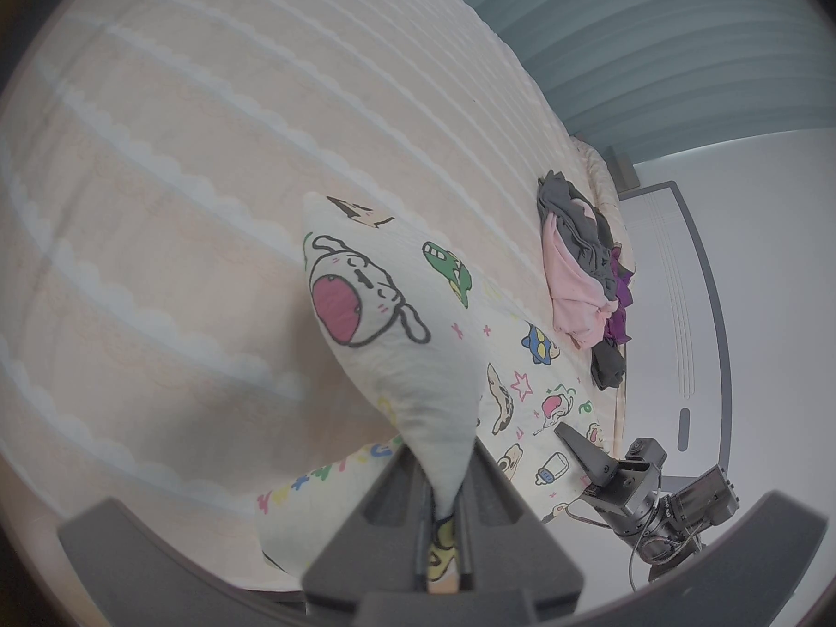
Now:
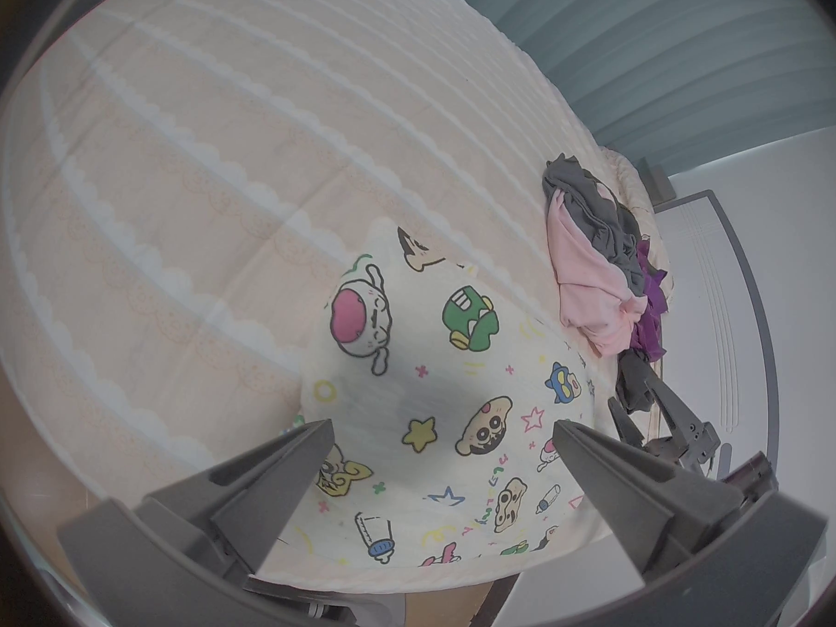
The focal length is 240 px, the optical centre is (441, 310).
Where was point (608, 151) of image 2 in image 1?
[579, 143]
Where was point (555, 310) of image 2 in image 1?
[549, 321]
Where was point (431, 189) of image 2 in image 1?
[469, 241]
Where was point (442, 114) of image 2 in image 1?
[463, 152]
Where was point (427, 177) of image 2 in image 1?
[464, 230]
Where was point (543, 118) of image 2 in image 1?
[530, 126]
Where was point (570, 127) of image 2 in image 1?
[550, 127]
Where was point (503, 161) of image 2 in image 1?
[510, 191]
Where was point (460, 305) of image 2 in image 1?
moved
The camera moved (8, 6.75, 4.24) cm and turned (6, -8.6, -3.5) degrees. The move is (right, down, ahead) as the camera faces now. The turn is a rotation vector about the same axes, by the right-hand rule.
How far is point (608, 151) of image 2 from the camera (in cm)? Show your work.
In image 1: (579, 143)
Lens distortion: too large to triangulate
Depth ≈ 88.8 cm
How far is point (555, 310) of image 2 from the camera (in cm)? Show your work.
In image 1: (549, 321)
Lens distortion: small
Without the rotation = (549, 321) rotated by (-6, 8.6, 3.5) degrees = (596, 357)
Shift in y = 357 − 310 = 47 px
Pixels from centre = 357 − 310 = 47 px
Depth = (focal length × move down − pixels from centre × move ahead) ÷ shift = (240 × 6.75 − 47 × 4.24) ÷ 47 = (1620 − 199.28) ÷ 47 = 1420.72 ÷ 47 = 30.2 cm
